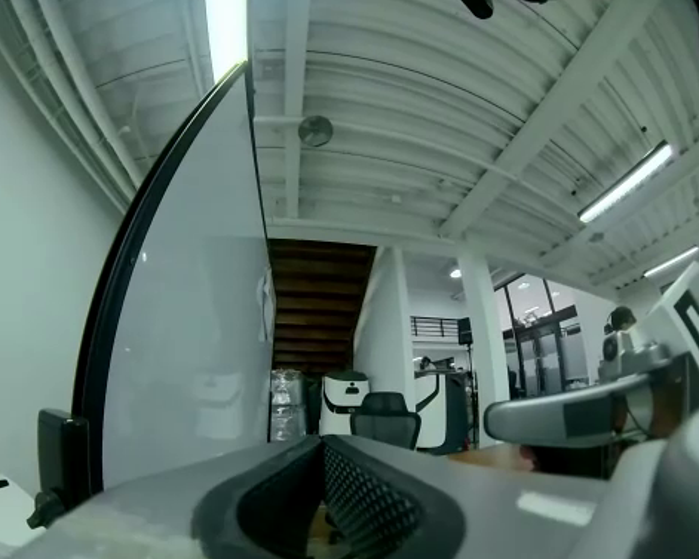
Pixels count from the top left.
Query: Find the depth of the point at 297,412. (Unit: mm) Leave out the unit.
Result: 2203
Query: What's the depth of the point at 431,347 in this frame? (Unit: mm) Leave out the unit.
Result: 6560
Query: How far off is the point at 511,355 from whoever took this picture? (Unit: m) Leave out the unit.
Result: 6.521
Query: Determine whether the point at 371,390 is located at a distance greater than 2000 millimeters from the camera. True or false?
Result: true
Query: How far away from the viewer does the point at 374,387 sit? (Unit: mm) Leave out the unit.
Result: 2528
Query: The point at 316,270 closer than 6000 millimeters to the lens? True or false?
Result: true
